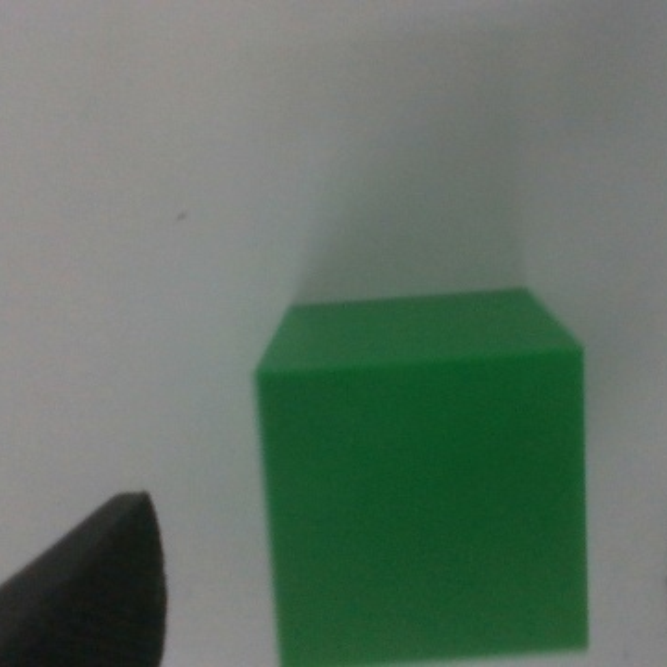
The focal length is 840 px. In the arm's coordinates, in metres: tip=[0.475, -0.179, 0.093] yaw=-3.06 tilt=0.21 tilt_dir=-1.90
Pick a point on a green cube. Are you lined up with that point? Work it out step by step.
Green cube: pixel (425, 477)
Where the gripper would land: (416, 525)
Gap right in the picture ~ 0.002 m
Gap up in the picture ~ 0.008 m
Picture right, in the arm's axes = (cos(yaw), sin(yaw)) = (cos(-3.06), sin(-3.06)) = (-0.997, -0.082)
Picture up, in the arm's axes = (-sin(yaw), cos(yaw)) = (0.082, -0.997)
Move = gap right * picture right + gap up * picture up = 0.002 * (-0.997, -0.082) + 0.008 * (0.082, -0.997) = (-0.001, -0.008) m
Target = tip + move = (0.475, -0.179) + (-0.001, -0.008) = (0.474, -0.187) m
Distance to move = sqrt((-0.001)**2 + (-0.008)**2) = 0.008 m
Lined up (within 0.02 m)? 0.008 < 0.02, so yes
